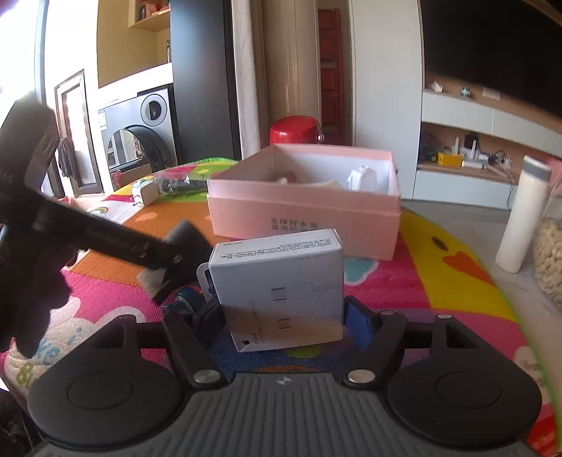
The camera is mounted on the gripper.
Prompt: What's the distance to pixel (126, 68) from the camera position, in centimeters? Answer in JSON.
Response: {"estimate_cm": 138.7}

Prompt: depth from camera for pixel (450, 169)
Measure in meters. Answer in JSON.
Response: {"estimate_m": 1.546}

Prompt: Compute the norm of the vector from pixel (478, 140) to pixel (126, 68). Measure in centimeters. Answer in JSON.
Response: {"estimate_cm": 278.2}

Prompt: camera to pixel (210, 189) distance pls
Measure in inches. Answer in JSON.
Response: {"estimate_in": 10.7}

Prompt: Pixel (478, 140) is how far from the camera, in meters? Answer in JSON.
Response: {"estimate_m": 1.574}

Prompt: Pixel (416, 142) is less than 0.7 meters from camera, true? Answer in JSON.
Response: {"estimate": false}

